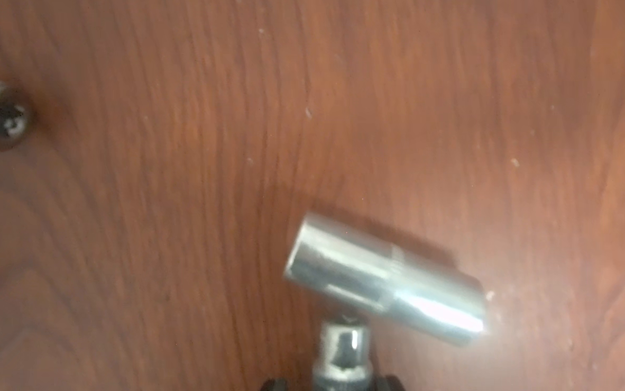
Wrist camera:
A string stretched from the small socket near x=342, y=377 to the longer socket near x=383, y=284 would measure 26 mm.
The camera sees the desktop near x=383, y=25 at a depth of 90 mm.
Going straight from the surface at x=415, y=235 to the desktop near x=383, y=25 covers 53 mm.
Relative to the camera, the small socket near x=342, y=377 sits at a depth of 94 mm.
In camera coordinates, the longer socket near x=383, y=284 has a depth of 87 mm.
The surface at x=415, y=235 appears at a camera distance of 98 mm.
